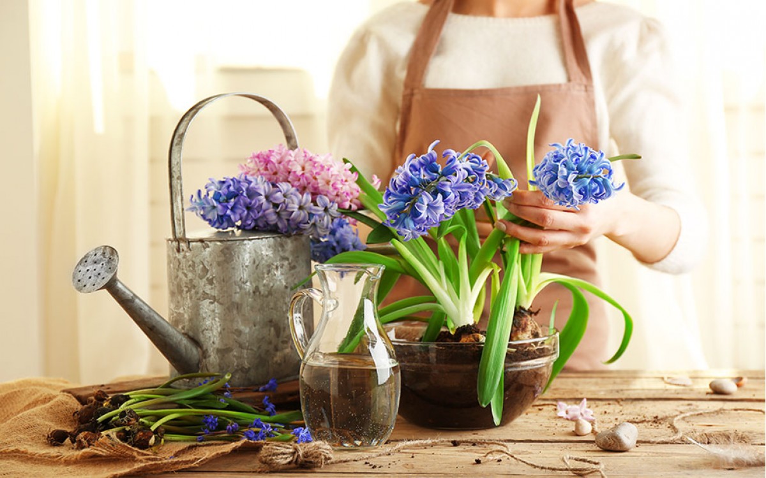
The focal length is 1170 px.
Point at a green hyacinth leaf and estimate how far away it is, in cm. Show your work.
Position in the image: (499, 330)
Opposite edges: (482, 405), (518, 240)
Span in pixels = √((518 − 482)² + (405 − 240)²) = 169 px
Real span ≈ 19.7 cm
Depth = focal length × real span ÷ span in pixels = 1170 × 19.7 ÷ 169 = 136.4 cm
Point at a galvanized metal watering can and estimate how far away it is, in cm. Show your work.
Position in the image: (217, 285)
Opposite edges: (182, 118), (237, 383)
Span in pixels = √((237 − 182)² + (383 − 118)²) = 271 px
Real span ≈ 34.9 cm
Depth = focal length × real span ÷ span in pixels = 1170 × 34.9 ÷ 271 = 150.7 cm
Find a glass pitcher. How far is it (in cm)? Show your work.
Position in the image: (346, 360)
Opposite edges: (337, 264), (353, 446)
Span in pixels = √((353 − 337)² + (446 − 264)²) = 183 px
Real span ≈ 20.8 cm
Depth = focal length × real span ÷ span in pixels = 1170 × 20.8 ÷ 183 = 133.0 cm
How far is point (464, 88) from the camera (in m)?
2.121
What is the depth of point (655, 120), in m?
2.063
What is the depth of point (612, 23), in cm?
213.1
